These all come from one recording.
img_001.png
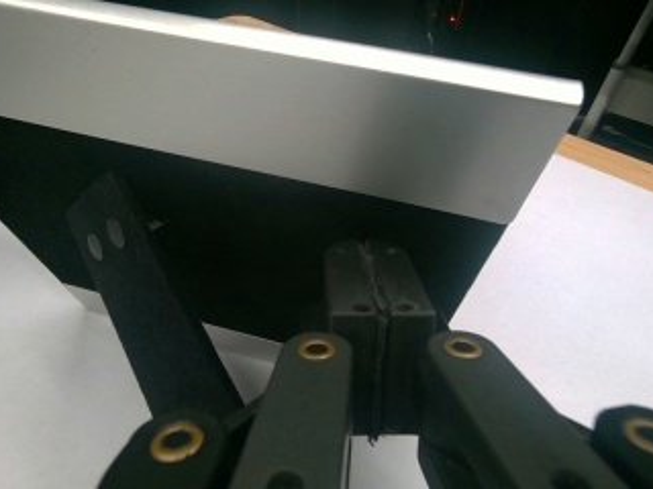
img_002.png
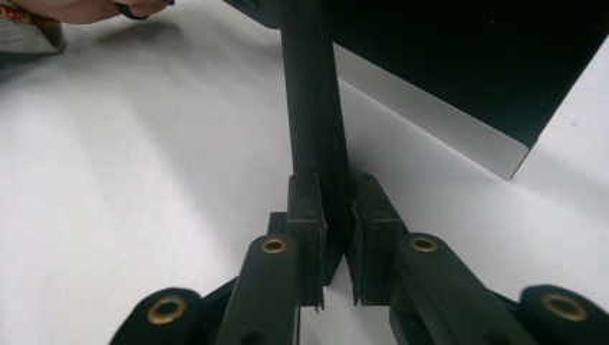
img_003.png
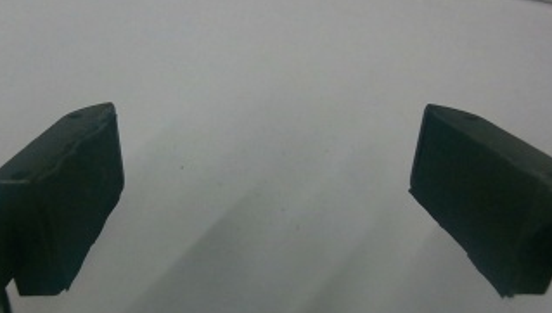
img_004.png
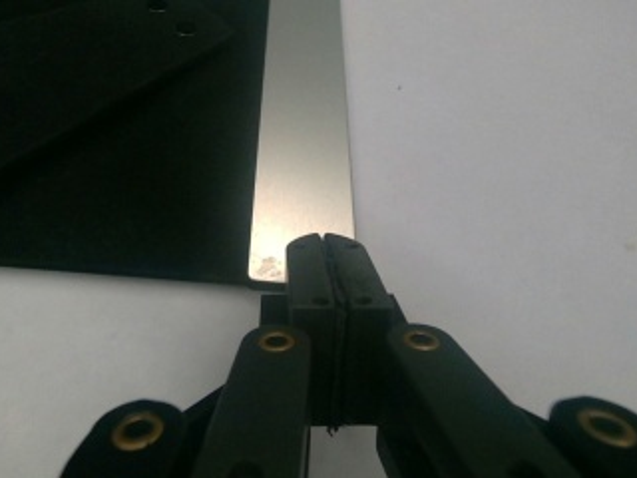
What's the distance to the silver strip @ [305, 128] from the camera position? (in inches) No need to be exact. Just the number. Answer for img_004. 5
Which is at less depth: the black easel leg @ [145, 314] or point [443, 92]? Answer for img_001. point [443, 92]
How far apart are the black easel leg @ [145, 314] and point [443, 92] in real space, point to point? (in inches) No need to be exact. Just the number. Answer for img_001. 3
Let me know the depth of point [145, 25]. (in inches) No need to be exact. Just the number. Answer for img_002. 10
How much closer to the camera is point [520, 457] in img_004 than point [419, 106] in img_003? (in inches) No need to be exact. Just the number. 4
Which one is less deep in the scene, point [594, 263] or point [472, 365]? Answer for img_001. point [472, 365]
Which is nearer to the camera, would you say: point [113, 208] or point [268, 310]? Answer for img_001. point [113, 208]
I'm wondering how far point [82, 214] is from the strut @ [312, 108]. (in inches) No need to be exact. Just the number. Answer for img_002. 5
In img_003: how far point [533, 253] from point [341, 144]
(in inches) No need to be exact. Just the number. 3
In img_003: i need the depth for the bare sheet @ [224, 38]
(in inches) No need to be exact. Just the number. 7
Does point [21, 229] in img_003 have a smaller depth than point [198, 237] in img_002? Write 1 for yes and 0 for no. 1
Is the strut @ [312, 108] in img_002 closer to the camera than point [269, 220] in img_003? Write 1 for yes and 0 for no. 1
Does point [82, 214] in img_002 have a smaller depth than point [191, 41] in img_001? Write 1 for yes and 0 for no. 0
